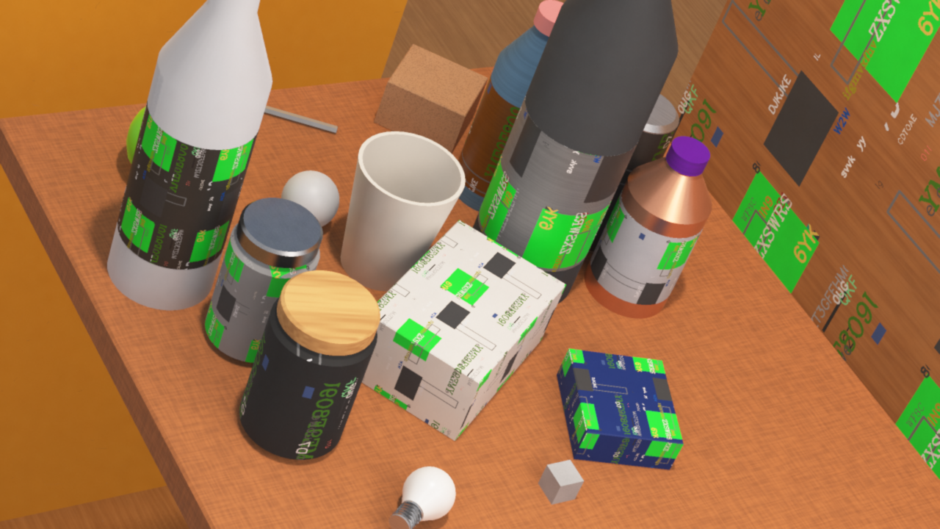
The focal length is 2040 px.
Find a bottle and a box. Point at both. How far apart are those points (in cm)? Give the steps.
Bottle: at (651, 232), depth ≈ 151.3 cm
Box: at (618, 409), depth ≈ 144.5 cm
Offset in the image plane ≈ 13.0 cm
Depth offset = 151.3 - 144.5 = 6.8 cm
Distance = √(offset in the image plane² + depth offset²) = √(13.0² + 6.8²) = 14.7 cm
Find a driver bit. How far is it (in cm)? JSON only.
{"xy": [300, 120], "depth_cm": 161.7}
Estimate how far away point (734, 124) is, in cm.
188.9
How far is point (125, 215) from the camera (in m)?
1.393
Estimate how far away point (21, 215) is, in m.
2.050
